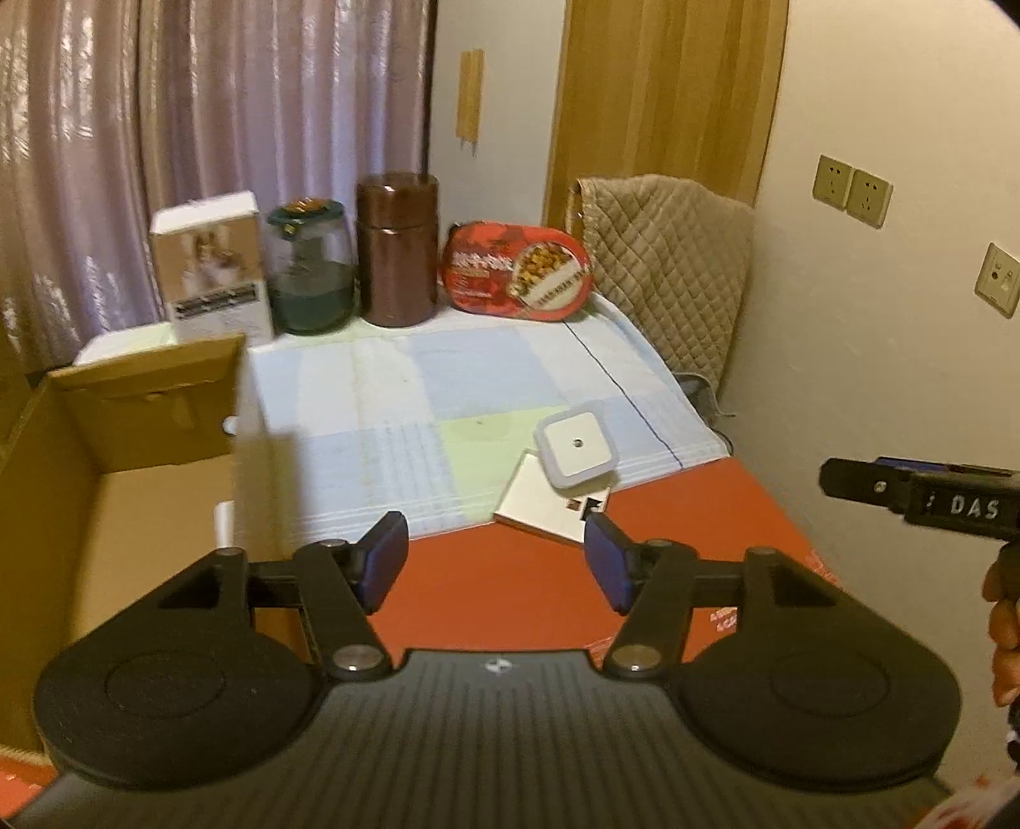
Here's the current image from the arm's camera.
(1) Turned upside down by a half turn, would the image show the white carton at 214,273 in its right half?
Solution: Yes.
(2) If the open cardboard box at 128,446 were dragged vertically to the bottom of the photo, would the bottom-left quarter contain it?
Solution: Yes.
